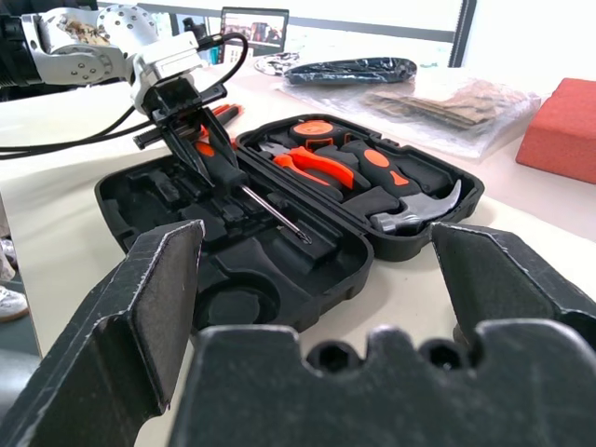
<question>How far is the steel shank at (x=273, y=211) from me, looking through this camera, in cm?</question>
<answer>30.3 centimeters from the camera.</answer>
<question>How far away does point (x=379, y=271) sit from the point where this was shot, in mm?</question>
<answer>Point (x=379, y=271) sits about 279 millimeters away.</answer>
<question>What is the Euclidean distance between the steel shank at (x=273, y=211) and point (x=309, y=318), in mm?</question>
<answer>Estimated: 108 millimeters.</answer>
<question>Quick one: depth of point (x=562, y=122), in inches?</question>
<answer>Roughly 15.5 inches.</answer>
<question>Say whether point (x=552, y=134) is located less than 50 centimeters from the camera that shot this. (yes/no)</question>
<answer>yes</answer>
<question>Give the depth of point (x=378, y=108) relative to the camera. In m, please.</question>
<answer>Its depth is about 0.557 meters.</answer>
